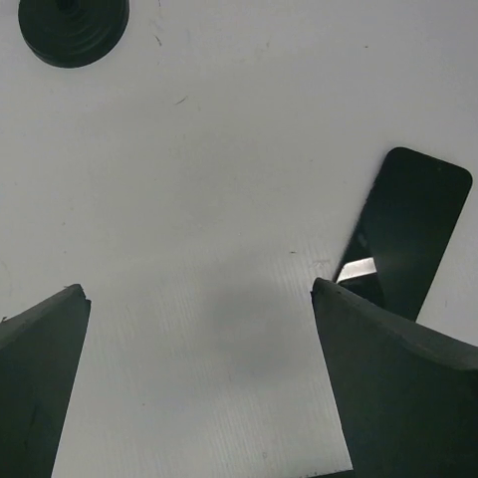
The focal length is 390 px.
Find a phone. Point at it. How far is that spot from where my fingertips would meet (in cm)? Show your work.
Where the fingertips would meet: pixel (199, 290), depth: about 14.9 cm
Phone: pixel (417, 196), depth: about 31.5 cm
Ahead = object depth - fingertip depth = 31.5 - 14.9 = 16.6 cm
Right of the fingertips: about 17.6 cm
Down from the fingertips: about -5.6 cm
Distance = sqrt(ahead^2 + right^2 + down^2) = sqrt(16.6^2 + 17.6^2 + (-5.6)^2) = 24.8 cm
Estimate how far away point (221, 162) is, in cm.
34.5
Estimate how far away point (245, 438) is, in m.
0.32
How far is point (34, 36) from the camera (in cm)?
37.3
